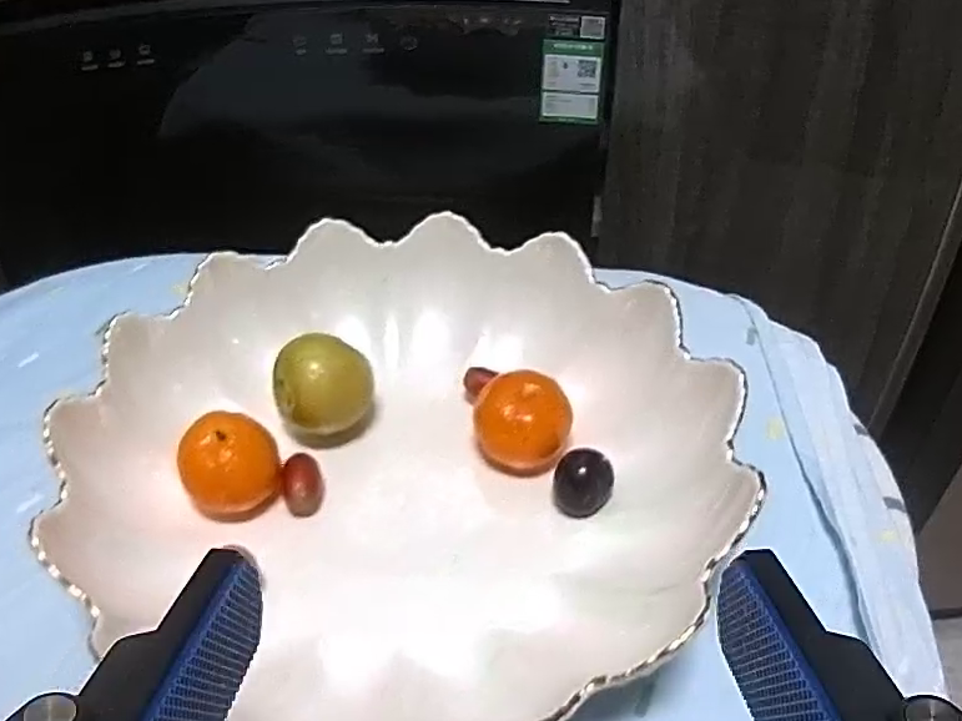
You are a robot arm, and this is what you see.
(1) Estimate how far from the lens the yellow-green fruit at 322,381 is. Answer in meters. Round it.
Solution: 0.34m.
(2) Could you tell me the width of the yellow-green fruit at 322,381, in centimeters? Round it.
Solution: 4cm.
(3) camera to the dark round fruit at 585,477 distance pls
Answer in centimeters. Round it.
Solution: 32cm.
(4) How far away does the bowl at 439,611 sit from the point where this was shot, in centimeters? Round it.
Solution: 29cm.
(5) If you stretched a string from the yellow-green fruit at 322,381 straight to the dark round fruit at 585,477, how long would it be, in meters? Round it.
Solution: 0.12m.
